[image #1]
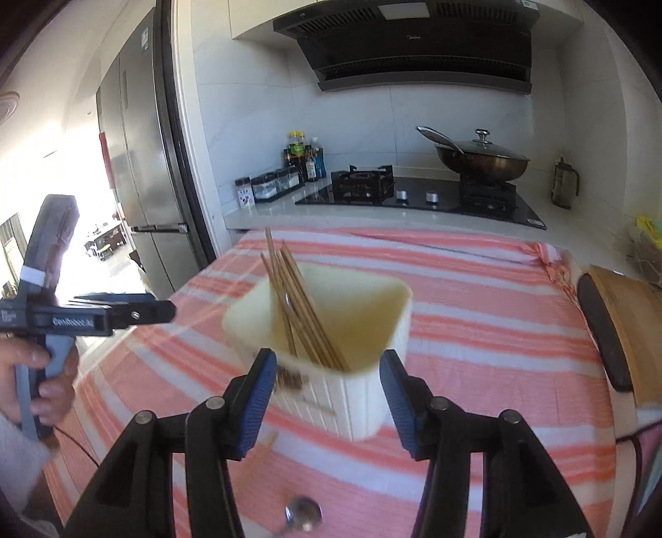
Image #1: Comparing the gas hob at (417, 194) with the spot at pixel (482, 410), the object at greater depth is the gas hob at (417, 194).
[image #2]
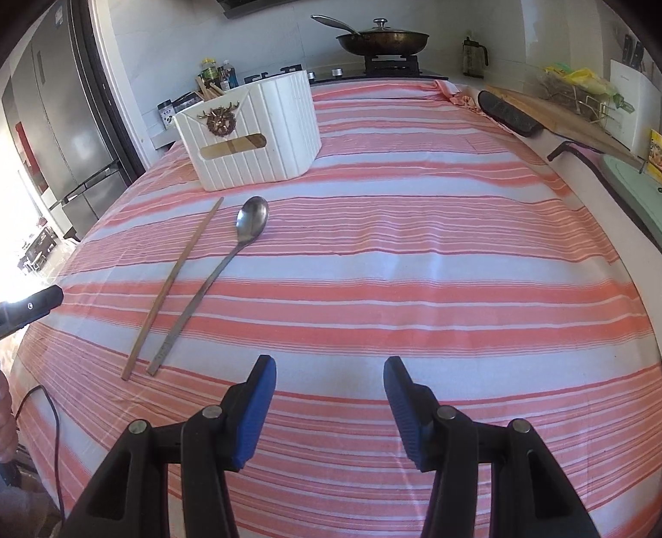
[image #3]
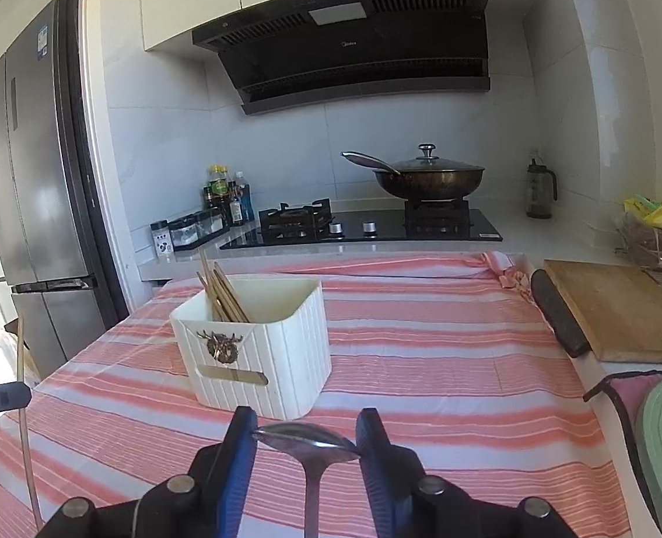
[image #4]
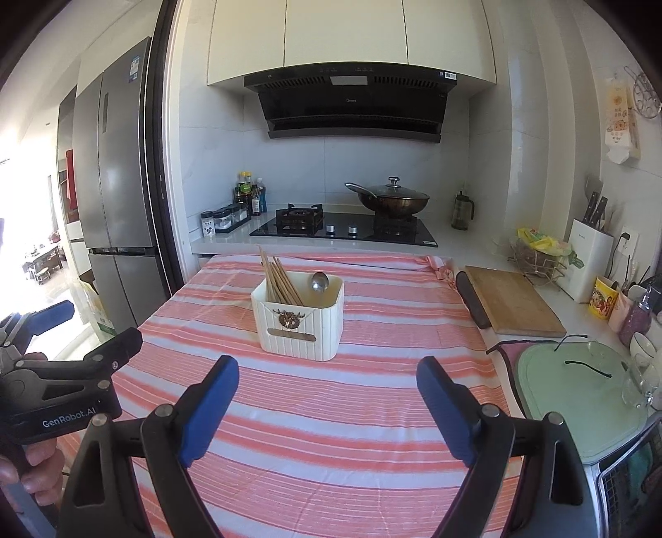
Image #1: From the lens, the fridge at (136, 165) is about 82.7 centimeters away.
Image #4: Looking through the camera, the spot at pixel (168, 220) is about 84.3 centimeters away.
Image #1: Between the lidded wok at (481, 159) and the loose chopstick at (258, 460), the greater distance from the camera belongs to the lidded wok.
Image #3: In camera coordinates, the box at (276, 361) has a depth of 34.4 centimeters.
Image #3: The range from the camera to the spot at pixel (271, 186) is 138.5 centimeters.
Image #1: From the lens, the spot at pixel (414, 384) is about 8.7 centimeters away.
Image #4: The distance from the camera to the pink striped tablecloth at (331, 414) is 36.7 centimeters.
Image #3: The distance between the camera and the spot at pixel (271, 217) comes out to 107.8 centimeters.
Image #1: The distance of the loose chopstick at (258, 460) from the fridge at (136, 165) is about 125.1 centimeters.
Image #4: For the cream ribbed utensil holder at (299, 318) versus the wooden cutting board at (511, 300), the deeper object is the wooden cutting board.
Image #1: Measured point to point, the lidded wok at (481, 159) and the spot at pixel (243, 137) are 80.8 centimeters apart.
